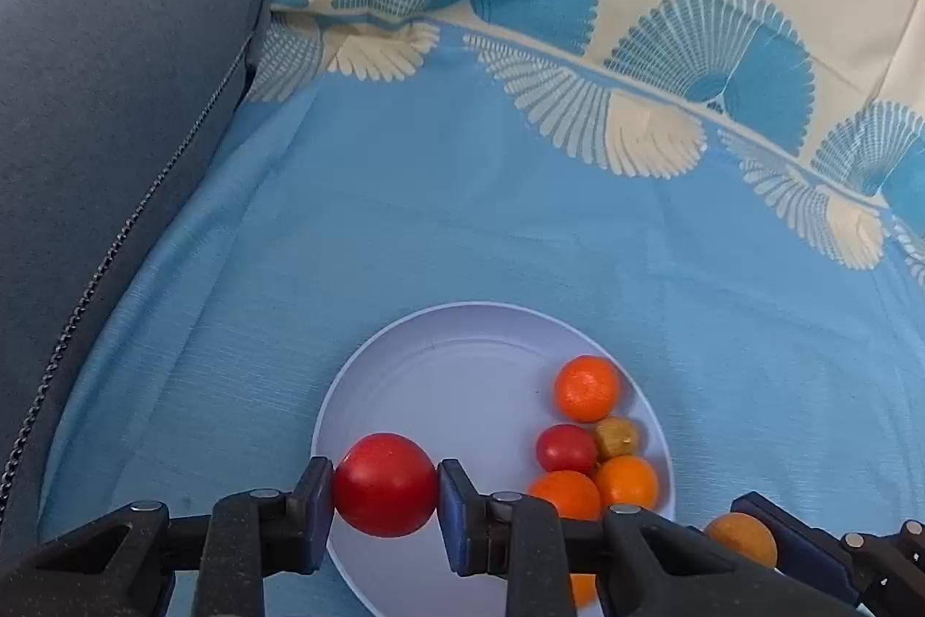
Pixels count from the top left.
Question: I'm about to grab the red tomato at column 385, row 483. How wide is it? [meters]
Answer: Around 0.026 m.

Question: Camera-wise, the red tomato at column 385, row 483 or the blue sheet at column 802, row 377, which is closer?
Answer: The red tomato.

